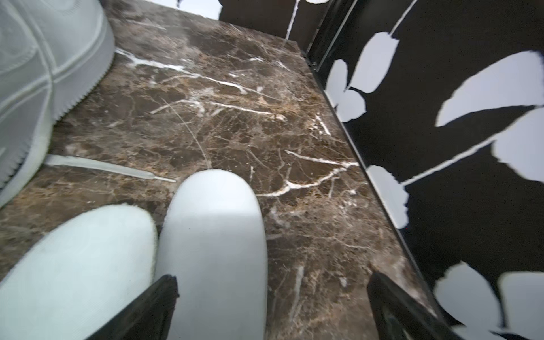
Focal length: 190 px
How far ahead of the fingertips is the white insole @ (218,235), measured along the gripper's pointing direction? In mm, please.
Roughly 46 millimeters.

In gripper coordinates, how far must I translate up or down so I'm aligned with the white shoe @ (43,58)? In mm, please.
It's 97 millimeters up in the gripper's frame.

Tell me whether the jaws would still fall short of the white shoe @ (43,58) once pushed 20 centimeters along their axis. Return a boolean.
false

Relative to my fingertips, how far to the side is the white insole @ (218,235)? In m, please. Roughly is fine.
0.04 meters to the left, more or less.

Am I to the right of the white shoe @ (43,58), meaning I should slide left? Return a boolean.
true

